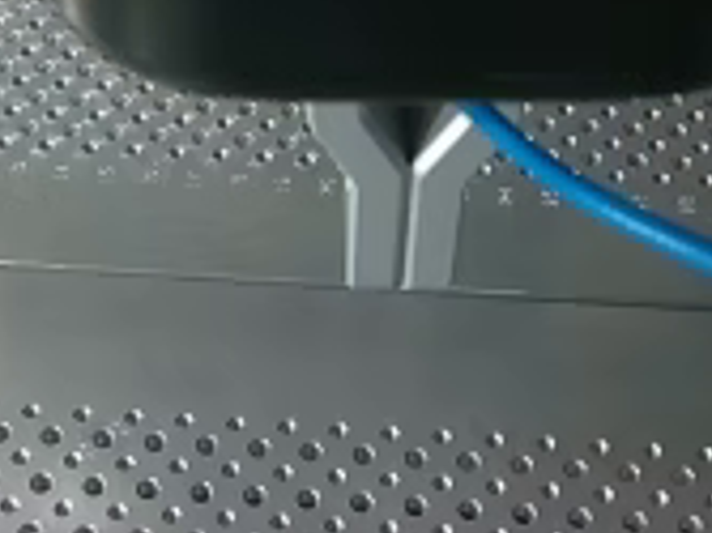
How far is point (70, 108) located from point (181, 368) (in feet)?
0.510

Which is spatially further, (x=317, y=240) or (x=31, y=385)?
(x=317, y=240)

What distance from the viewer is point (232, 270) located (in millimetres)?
546

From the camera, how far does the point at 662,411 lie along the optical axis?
1.688 ft

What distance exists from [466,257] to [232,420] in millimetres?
126

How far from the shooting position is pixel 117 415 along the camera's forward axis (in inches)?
19.69

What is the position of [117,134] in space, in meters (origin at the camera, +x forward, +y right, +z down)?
(0.591, -0.110, -0.061)

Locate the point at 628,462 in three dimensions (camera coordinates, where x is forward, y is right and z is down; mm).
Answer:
(500, 103, 74)

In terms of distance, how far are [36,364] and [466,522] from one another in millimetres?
179

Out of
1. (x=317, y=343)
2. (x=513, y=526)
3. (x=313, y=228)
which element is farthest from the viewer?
(x=313, y=228)

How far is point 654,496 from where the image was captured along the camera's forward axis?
19.35 inches

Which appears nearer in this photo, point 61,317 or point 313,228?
point 61,317

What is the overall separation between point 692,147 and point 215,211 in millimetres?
221

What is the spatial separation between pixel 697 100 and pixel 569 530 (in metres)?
0.240

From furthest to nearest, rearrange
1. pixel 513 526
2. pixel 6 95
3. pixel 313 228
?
pixel 6 95, pixel 313 228, pixel 513 526

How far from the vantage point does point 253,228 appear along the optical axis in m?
0.560

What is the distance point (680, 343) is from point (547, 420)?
0.068 m

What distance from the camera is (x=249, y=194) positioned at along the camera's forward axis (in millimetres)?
572

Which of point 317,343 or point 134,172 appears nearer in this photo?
point 317,343

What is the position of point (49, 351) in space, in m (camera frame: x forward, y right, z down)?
(0.516, -0.123, 0.034)

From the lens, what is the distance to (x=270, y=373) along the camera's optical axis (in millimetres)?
515

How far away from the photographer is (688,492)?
1.617 ft

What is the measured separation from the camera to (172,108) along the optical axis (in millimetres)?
601
